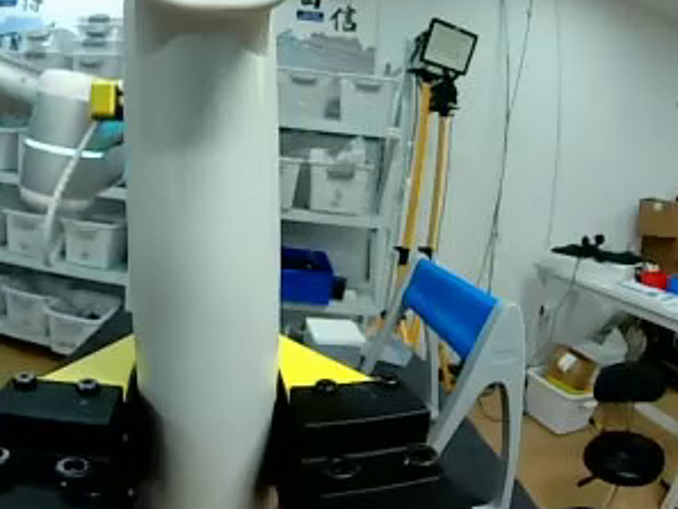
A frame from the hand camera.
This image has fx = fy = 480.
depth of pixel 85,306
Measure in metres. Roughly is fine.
2.25 metres
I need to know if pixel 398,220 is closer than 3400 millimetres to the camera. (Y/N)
Y
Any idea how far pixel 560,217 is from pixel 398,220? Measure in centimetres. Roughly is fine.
147 centimetres
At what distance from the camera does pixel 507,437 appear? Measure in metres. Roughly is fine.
0.48 metres
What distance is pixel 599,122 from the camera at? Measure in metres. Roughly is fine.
2.99 metres
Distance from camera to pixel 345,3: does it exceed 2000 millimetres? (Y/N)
Y
